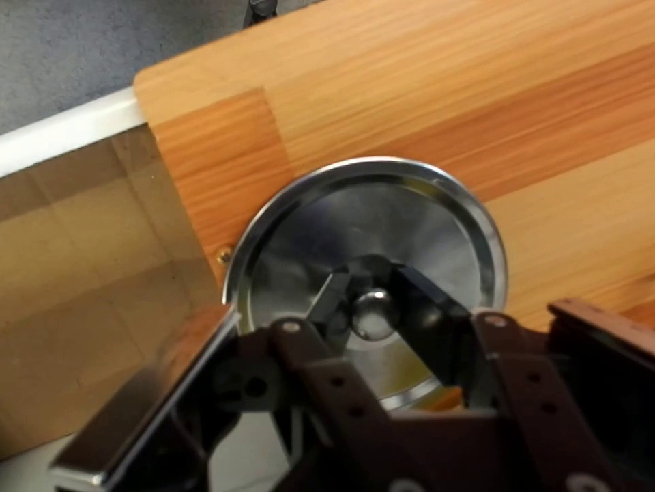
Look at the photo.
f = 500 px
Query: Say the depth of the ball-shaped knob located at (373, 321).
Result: Approximately 16.3 cm.
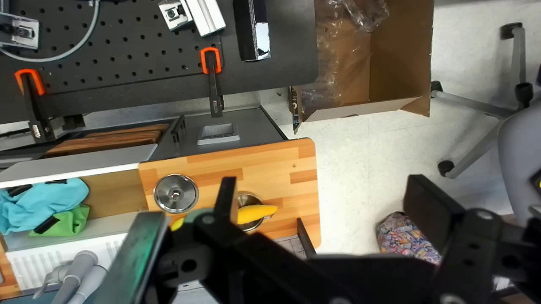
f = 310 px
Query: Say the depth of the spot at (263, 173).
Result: Approximately 72.1 cm.
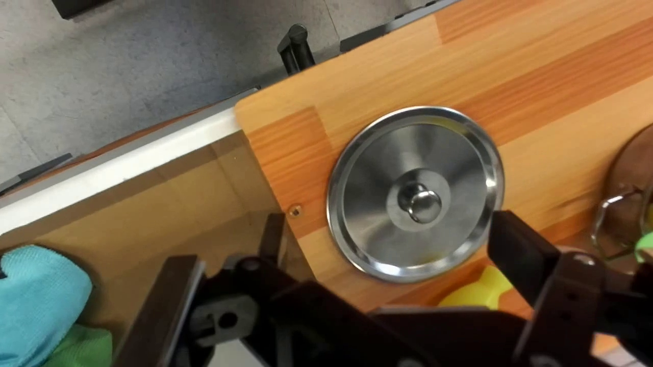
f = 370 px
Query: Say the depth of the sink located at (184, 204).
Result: Approximately 28.2 cm.
